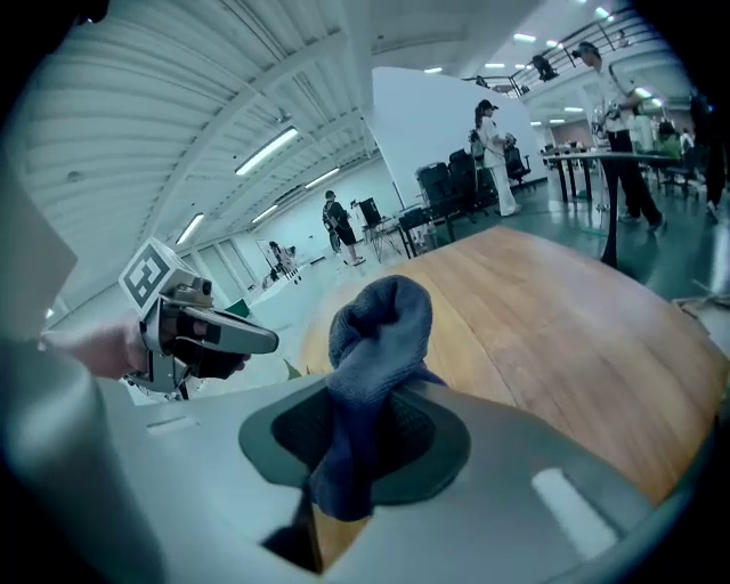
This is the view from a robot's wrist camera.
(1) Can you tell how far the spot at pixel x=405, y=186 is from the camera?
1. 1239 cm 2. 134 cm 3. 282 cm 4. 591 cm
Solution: 3. 282 cm
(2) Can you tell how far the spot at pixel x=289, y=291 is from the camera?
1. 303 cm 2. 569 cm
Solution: 1. 303 cm
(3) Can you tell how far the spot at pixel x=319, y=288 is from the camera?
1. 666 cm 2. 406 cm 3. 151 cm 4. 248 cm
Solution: 2. 406 cm
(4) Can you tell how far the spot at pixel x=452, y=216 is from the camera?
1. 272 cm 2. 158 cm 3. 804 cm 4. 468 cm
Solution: 1. 272 cm
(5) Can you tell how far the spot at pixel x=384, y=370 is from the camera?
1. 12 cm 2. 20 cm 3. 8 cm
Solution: 3. 8 cm
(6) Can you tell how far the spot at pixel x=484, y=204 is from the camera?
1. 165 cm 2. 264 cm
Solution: 2. 264 cm
